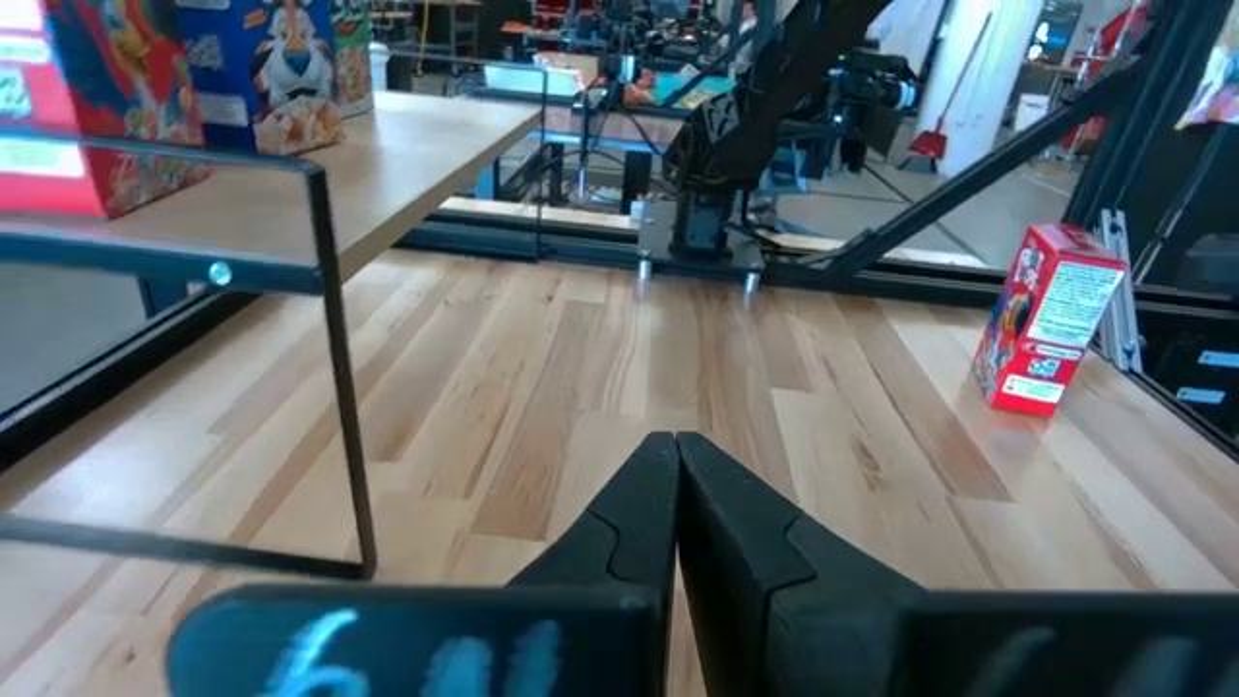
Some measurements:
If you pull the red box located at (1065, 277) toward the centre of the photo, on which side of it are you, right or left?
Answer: Left
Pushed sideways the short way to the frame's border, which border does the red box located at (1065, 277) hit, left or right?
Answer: Right
